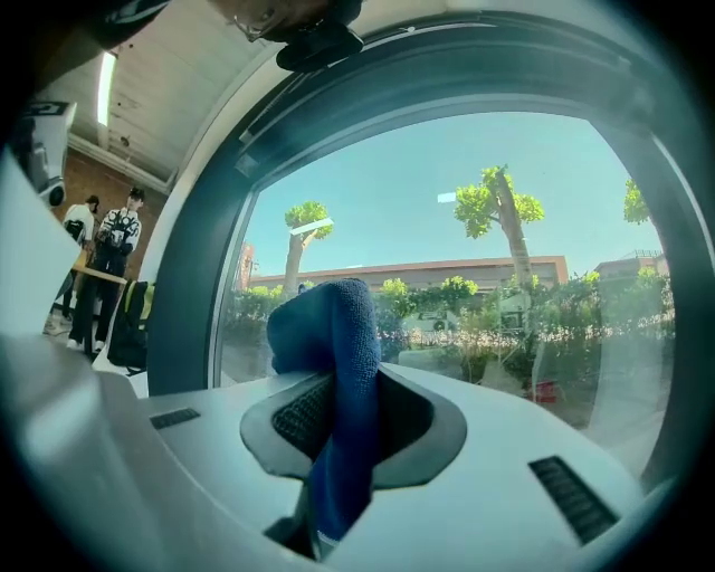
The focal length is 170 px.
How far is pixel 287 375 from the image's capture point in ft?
0.27

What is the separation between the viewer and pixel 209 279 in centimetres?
26.5

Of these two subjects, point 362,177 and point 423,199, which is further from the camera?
point 362,177

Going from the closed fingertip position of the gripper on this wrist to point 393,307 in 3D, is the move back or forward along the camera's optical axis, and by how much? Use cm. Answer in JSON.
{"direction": "forward", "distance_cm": 8.6}

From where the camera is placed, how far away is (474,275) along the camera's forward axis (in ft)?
0.53

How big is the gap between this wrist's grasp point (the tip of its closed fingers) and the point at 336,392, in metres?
0.02

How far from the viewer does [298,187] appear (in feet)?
0.97

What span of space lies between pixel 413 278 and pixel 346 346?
0.13m

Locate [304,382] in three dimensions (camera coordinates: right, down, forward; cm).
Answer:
(-2.7, 5.1, 7.6)

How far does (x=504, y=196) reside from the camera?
0.15m

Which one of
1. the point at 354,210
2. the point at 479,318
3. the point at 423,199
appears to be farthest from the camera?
the point at 354,210

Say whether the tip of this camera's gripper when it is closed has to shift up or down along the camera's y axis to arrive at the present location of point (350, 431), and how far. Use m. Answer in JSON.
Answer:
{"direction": "down", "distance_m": 0.035}

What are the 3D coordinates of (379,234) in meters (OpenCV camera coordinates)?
(0.028, -0.063, 0.214)

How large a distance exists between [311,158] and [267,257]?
21.3cm

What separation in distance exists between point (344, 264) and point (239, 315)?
241 millimetres

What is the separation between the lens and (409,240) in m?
0.20

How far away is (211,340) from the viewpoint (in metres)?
0.26

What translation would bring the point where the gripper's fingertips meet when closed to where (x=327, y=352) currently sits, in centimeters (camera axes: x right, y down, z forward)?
(-1.1, -1.0, -0.9)

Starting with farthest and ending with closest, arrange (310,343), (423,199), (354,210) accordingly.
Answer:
(354,210), (423,199), (310,343)

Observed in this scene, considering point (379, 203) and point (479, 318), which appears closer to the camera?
point (479, 318)

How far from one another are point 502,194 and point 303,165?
349mm

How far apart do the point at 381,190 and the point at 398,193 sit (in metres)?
0.03

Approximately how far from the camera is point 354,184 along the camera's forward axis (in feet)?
0.79

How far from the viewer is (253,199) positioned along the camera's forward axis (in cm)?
34.4

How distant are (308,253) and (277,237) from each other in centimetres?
9.1

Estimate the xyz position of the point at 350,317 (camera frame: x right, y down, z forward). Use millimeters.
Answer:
(-5, 21, 97)

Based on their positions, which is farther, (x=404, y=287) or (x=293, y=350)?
(x=404, y=287)
